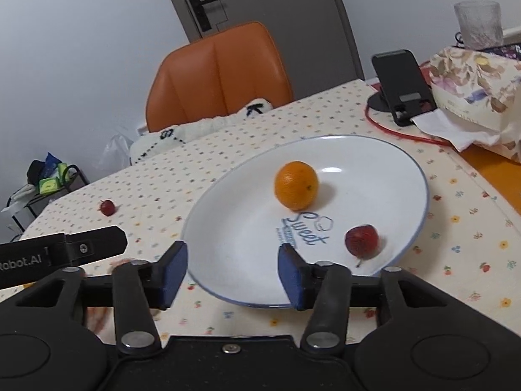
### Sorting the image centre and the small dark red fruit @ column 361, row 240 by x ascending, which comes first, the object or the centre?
the centre

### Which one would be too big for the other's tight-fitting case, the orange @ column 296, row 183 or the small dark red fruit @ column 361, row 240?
the orange

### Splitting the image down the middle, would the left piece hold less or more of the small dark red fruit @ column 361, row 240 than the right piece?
less

